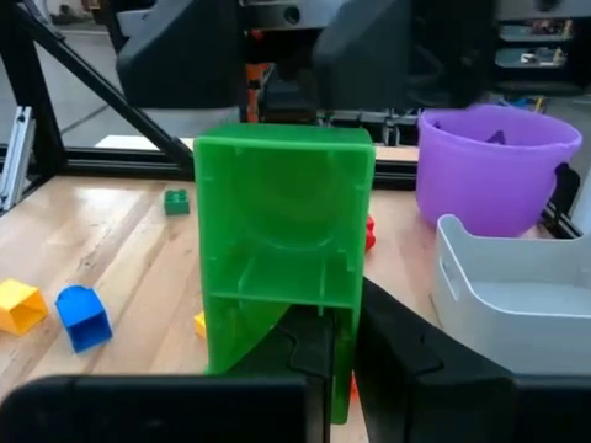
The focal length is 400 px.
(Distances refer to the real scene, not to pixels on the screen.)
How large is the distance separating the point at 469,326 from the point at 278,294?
0.872 ft

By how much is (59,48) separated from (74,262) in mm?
299

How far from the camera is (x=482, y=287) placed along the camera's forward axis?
41.0 centimetres

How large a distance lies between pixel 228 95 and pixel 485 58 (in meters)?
0.09

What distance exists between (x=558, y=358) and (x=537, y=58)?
253mm

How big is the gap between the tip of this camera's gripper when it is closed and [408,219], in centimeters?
44.9

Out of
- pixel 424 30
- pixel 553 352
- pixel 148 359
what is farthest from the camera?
pixel 148 359

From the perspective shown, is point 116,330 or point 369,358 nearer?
point 369,358

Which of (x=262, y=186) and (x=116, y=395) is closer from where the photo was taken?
(x=116, y=395)

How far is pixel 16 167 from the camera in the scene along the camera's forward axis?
0.55 meters

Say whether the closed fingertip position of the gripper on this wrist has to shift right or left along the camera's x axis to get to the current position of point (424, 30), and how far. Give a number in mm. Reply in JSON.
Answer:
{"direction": "right", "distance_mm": 28}

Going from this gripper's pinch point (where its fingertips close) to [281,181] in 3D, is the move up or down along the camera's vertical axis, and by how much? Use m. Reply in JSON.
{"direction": "up", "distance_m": 0.028}

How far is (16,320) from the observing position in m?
0.34

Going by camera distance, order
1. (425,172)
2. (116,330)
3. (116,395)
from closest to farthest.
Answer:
(116,395)
(116,330)
(425,172)

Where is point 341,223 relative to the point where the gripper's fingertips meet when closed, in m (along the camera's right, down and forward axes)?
(-0.002, -0.019, -0.024)

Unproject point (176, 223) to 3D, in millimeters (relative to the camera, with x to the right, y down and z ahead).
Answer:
(-153, 2, 516)

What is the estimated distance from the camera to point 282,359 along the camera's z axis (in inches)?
2.41

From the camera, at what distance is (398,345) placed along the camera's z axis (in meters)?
0.07

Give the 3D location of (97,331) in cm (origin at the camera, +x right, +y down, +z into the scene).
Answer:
(-17.0, 9.5, 34.2)

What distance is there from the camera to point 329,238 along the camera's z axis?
0.09m

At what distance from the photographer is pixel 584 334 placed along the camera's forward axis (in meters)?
0.28

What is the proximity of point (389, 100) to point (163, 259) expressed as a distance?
1.299 ft

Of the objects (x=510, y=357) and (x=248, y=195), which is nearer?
(x=248, y=195)

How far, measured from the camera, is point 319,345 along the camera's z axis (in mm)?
66

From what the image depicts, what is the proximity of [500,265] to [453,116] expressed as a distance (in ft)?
0.70

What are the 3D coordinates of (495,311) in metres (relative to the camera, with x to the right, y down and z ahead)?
(0.139, 0.063, 0.274)

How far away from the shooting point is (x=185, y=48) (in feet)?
0.35
